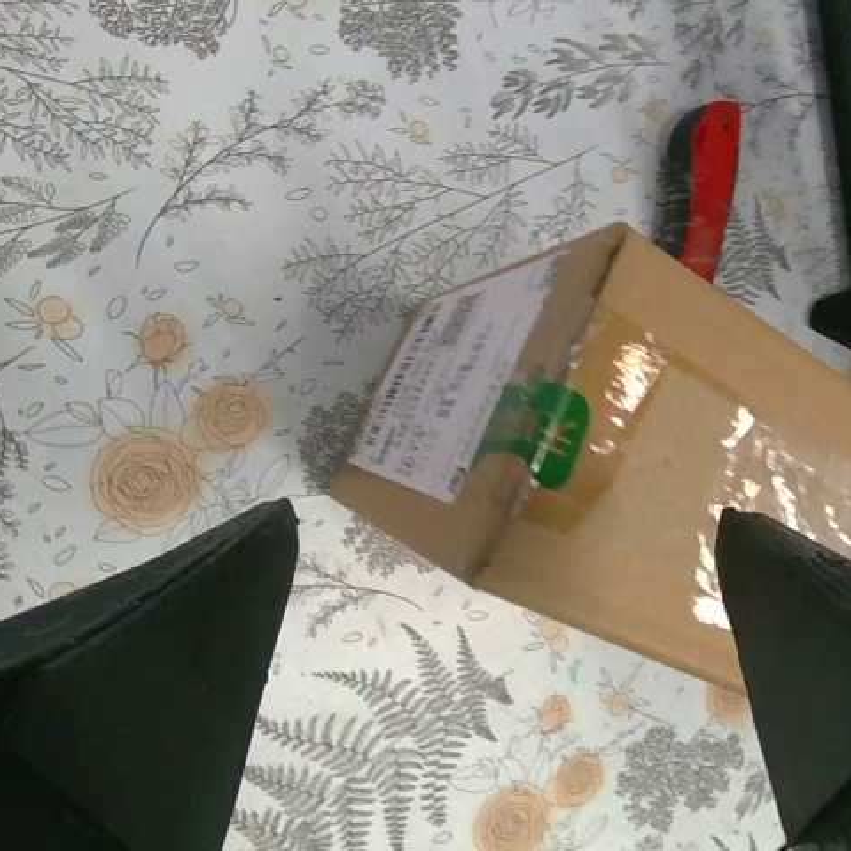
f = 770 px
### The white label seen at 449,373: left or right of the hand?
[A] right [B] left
B

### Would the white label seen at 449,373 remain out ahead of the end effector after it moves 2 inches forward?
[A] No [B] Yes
B

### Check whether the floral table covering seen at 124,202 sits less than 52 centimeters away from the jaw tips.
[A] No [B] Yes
B

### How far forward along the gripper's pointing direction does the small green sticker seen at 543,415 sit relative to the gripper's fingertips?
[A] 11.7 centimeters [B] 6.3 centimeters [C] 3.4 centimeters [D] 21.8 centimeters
C

